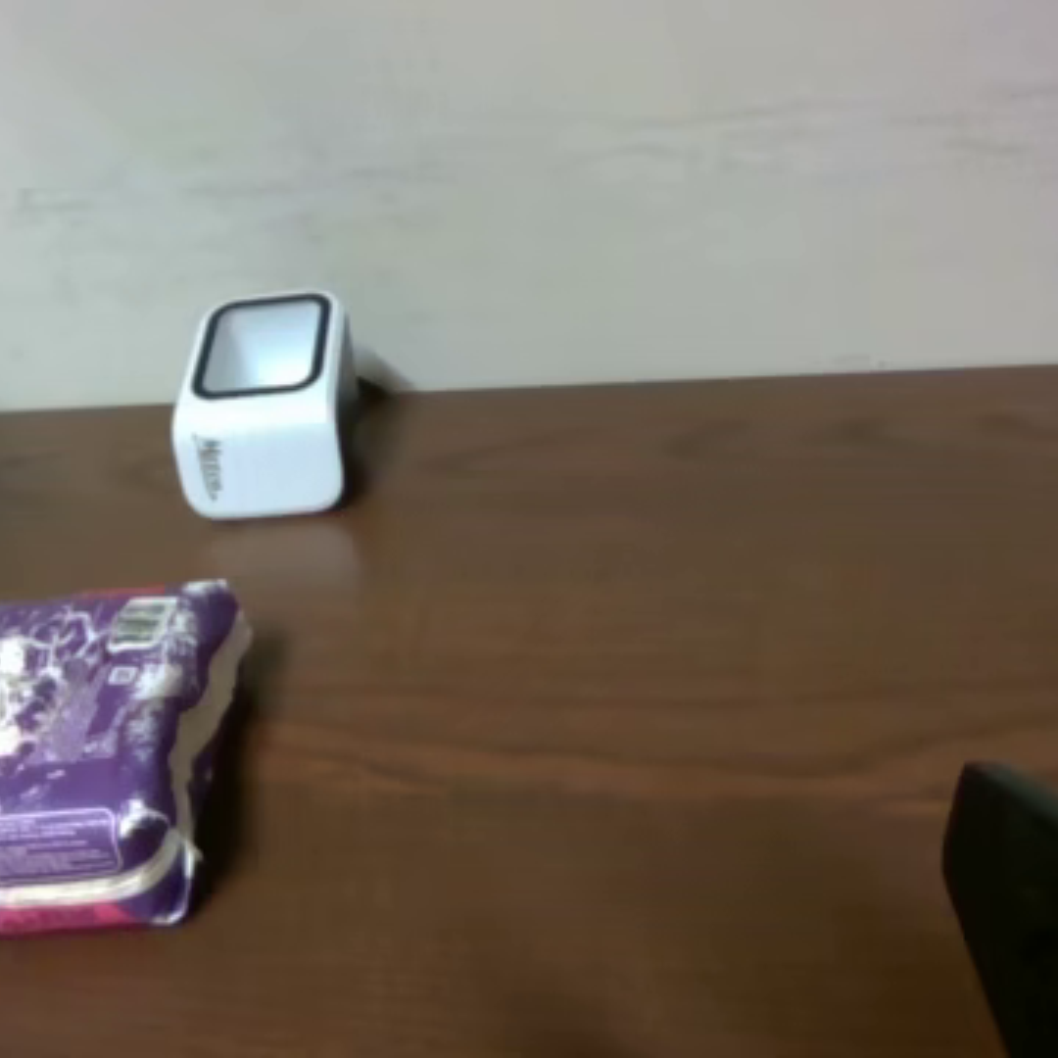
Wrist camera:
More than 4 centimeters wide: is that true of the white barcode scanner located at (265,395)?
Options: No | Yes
Yes
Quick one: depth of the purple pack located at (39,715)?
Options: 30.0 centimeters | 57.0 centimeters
30.0 centimeters
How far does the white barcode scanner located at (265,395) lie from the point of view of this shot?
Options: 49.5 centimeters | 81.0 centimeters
49.5 centimeters
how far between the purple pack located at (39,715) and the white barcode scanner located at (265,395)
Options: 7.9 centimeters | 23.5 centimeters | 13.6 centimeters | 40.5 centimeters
23.5 centimeters
